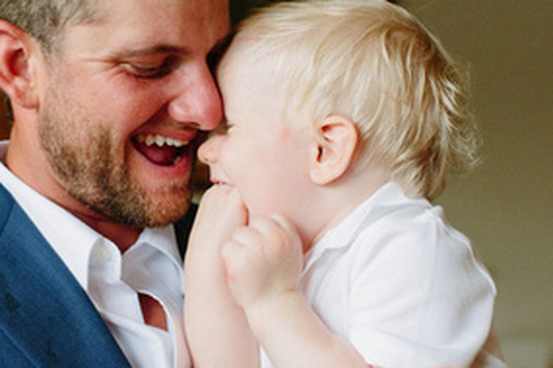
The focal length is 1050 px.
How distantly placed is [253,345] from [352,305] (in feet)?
0.52

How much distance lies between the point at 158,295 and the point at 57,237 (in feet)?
0.54

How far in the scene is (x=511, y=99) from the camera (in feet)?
12.9

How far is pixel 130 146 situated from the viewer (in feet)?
4.75

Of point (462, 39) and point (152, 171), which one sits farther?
point (462, 39)

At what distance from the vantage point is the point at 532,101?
3995 millimetres

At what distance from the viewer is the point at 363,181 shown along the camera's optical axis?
1.45 meters

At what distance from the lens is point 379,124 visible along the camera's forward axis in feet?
4.67

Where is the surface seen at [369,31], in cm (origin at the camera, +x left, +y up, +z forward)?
(-13, 21, 142)

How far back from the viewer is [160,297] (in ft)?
4.75

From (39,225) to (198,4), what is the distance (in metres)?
0.37

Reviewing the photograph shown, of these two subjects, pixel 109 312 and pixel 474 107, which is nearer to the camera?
pixel 109 312

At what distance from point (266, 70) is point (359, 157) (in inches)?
6.9

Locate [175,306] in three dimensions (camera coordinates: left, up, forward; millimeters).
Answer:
(144, -175, 1478)

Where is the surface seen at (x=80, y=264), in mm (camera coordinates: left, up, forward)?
(259, -106, 1372)

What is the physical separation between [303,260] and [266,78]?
0.26 m

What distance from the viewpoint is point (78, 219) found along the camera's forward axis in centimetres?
144

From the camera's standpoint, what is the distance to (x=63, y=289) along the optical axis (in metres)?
1.30

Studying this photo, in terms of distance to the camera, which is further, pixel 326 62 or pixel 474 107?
pixel 474 107

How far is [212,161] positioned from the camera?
148cm

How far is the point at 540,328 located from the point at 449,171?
2.56m
